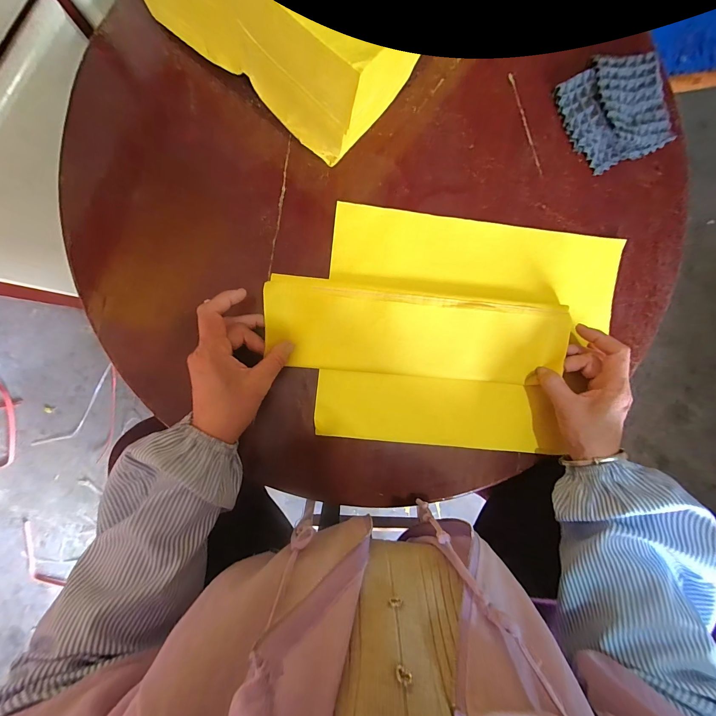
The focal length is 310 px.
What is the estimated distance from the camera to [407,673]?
0.187 m

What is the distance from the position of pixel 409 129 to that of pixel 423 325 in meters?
0.236

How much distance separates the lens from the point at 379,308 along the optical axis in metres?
0.345

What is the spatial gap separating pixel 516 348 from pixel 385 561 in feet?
0.892

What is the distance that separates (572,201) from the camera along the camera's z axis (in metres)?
0.381

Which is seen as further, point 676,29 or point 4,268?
point 676,29

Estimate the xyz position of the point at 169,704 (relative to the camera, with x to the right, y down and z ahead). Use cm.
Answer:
(-9.7, 17.8, 15.7)

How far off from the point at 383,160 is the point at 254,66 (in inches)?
6.14

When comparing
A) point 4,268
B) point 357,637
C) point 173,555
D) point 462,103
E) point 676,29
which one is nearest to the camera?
point 357,637

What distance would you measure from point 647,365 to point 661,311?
758 mm

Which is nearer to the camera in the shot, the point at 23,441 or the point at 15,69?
the point at 15,69

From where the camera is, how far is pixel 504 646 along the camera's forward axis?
0.203 m

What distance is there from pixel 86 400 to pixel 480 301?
100.2 cm

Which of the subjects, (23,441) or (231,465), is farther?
(23,441)

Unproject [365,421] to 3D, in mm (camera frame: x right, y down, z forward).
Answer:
(8, 75, 363)

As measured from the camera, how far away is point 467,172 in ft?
1.215

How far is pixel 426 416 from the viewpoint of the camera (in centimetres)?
37.7

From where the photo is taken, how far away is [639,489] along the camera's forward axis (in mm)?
295

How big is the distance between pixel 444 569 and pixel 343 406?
18.2 cm

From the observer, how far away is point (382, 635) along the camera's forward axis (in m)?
0.209

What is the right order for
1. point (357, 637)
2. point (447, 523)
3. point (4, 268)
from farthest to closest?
point (4, 268)
point (447, 523)
point (357, 637)

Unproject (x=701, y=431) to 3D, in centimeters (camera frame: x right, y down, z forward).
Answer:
(111.6, 24.0, 99.4)

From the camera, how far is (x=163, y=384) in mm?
355
